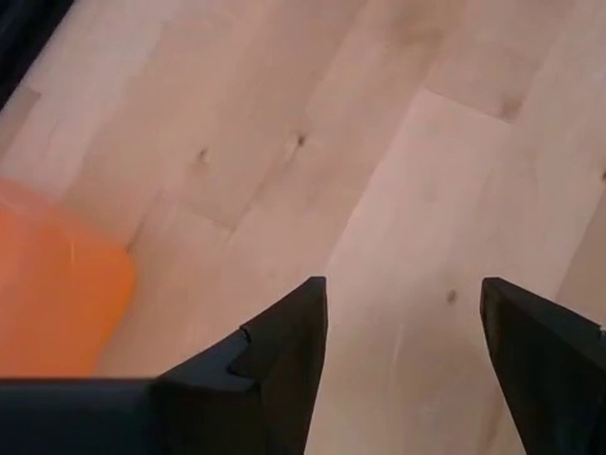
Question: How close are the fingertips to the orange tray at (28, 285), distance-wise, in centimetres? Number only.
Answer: 12.7

